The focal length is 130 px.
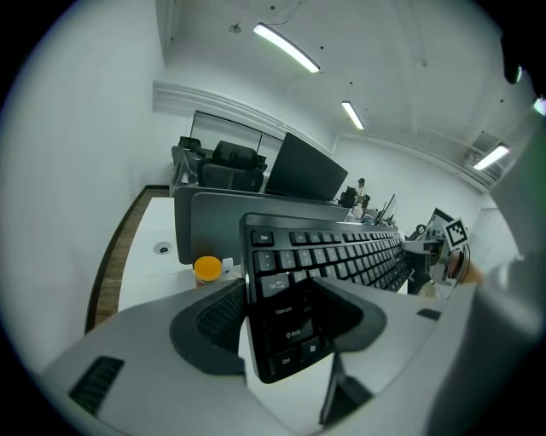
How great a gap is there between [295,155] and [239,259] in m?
0.444

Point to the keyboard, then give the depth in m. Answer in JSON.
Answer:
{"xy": [295, 303], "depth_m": 0.085}

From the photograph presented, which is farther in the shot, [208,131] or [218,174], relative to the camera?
[208,131]

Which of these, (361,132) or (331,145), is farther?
(331,145)

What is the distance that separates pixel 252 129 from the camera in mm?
2912

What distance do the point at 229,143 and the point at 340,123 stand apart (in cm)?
428.1

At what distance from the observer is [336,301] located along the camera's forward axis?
61mm

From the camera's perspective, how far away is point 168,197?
2.155 metres

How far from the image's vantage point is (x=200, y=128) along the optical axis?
2.306m

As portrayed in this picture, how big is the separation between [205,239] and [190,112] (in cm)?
314.1

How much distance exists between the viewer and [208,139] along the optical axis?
252.5cm

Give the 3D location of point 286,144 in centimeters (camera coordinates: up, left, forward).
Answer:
(27.1, -3.9, 43.4)

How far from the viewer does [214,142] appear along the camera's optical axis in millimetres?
2637

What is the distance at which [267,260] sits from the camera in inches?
3.70

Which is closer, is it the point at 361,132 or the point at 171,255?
the point at 171,255

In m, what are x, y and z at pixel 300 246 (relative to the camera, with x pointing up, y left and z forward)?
(-0.024, -0.021, 0.108)

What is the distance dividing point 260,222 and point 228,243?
0.286 meters

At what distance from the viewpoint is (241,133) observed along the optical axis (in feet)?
9.317
